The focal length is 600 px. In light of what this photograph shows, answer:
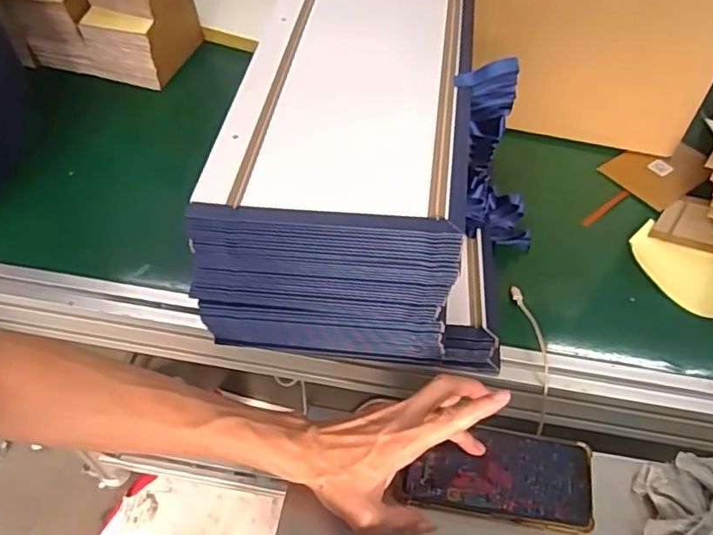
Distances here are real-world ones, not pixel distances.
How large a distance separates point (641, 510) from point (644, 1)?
540 mm

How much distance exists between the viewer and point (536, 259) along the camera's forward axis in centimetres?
75.0

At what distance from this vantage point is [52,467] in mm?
1248

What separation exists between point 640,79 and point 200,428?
0.65 metres

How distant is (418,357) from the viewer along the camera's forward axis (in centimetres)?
53.4

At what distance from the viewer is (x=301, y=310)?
0.51 m

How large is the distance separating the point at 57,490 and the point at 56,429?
0.95 meters

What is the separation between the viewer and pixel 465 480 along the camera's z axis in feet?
1.65

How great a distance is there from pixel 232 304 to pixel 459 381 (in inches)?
8.01

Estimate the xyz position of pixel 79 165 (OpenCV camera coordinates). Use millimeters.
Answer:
(-355, -130, 790)

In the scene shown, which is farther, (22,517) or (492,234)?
(22,517)

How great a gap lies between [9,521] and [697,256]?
1.30 meters

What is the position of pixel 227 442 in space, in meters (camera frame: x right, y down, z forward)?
(-0.099, 0.135, 0.455)

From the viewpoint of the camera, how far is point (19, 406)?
0.42 m

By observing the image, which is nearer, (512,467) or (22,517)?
(512,467)

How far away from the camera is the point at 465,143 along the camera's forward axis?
580 mm

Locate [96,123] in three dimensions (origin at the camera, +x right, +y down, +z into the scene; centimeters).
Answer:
(-33.8, -18.6, 80.0)

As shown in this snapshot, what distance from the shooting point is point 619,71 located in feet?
2.43

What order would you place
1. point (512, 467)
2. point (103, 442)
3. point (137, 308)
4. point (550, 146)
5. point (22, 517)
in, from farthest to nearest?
point (22, 517) → point (550, 146) → point (137, 308) → point (512, 467) → point (103, 442)

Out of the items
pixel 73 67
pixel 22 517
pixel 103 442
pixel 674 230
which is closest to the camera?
pixel 103 442

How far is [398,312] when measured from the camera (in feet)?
1.63

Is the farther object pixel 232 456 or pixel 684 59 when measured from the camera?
pixel 684 59

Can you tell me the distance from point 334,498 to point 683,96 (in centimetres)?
63.7
